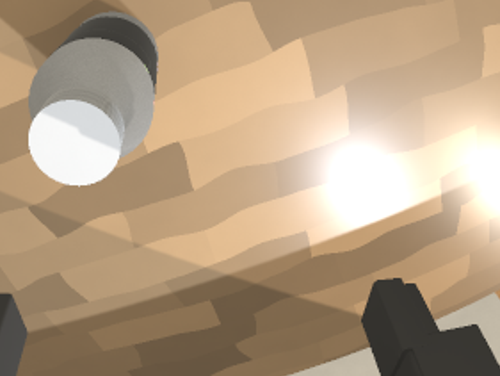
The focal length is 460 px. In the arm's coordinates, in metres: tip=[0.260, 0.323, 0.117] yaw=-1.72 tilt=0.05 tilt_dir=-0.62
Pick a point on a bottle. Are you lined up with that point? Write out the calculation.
Bottle: at (93, 98)
Where the gripper would land: (180, 116)
Gap right in the image ≈ -0.028 m
Gap up in the image ≈ 0.049 m
Image right, in the arm's axes = (cos(yaw), sin(yaw)) = (cos(-1.72), sin(-1.72)) = (-0.149, -0.989)
Image up, in the arm's axes = (-sin(yaw), cos(yaw)) = (0.989, -0.149)
Move = gap right · image right + gap up · image up = -0.028 · (-0.149, -0.989) + 0.049 · (0.989, -0.149) = (0.053, 0.020) m
Target = tip + move = (0.260, 0.323) + (0.053, 0.020) = (0.313, 0.343) m
Distance to move = √(0.053² + 0.020²) = 0.057 m
Lined up (within 0.02 m)? 0.057 ≥ 0.02, so no
